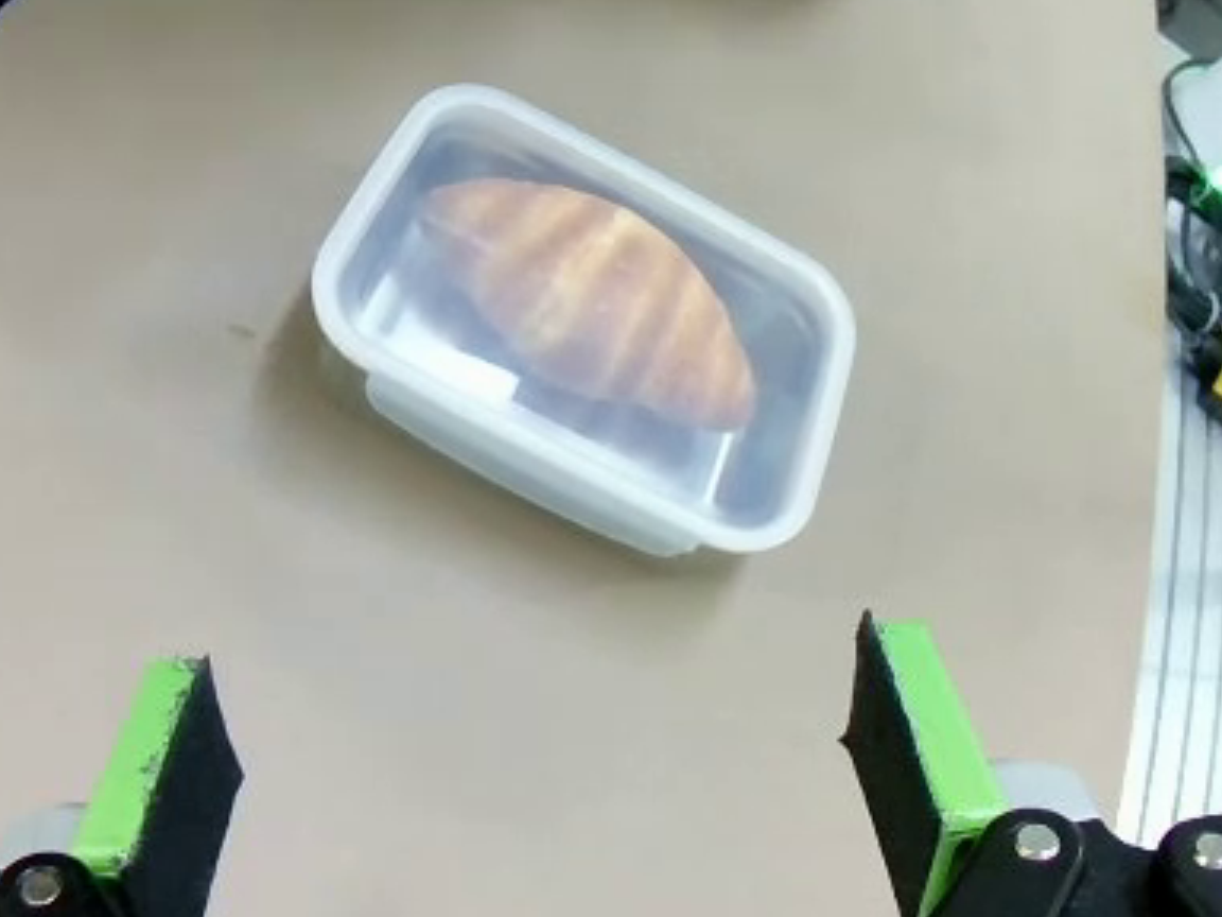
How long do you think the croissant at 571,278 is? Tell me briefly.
12.7 cm.
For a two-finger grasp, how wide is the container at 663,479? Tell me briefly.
Around 13.2 cm, I'd say.
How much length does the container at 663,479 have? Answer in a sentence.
I'd guess 19.1 cm.
